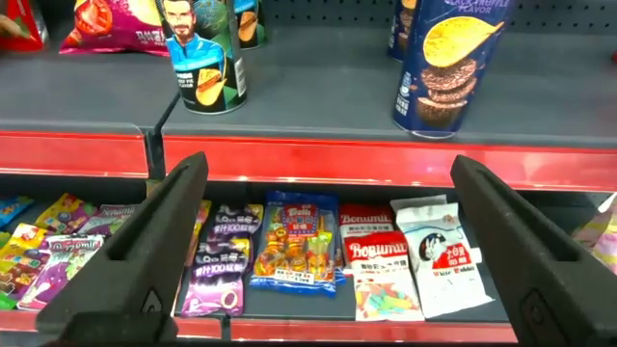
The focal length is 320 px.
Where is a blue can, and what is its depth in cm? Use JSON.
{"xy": [442, 66], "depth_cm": 24.0}
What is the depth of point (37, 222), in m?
0.708
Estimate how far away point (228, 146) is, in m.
0.282
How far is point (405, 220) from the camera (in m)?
0.664
